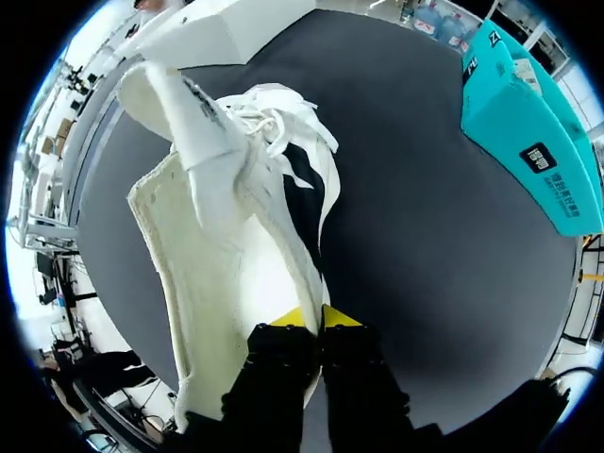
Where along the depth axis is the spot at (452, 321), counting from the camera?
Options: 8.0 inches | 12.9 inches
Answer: 8.0 inches
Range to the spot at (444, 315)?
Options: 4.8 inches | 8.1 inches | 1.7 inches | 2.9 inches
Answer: 8.1 inches
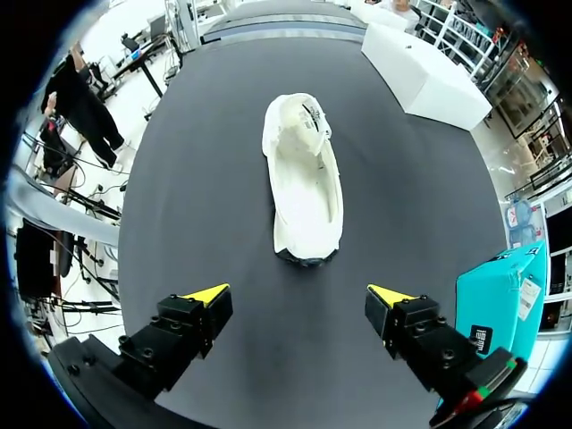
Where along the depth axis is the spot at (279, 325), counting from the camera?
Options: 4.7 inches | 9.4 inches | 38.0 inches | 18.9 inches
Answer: 9.4 inches
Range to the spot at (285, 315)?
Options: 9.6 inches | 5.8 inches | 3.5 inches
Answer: 9.6 inches
